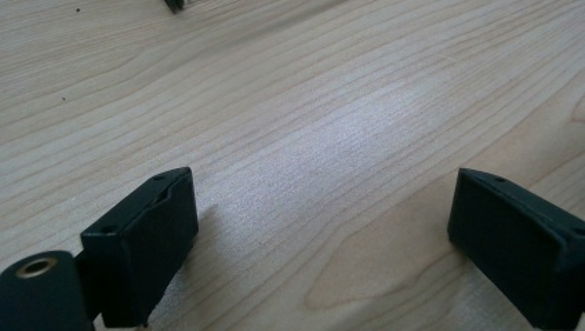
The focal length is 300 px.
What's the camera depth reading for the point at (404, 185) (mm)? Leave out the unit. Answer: 108
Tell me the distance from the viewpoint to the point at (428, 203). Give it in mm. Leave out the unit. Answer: 105
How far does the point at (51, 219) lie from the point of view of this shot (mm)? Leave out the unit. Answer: 102
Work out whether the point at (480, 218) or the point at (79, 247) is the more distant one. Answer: point at (79, 247)
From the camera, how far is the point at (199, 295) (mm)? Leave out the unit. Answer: 91
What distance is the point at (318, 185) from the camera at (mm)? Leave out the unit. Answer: 108
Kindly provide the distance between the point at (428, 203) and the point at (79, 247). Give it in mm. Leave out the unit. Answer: 119
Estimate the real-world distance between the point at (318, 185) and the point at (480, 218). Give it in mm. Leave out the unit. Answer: 51
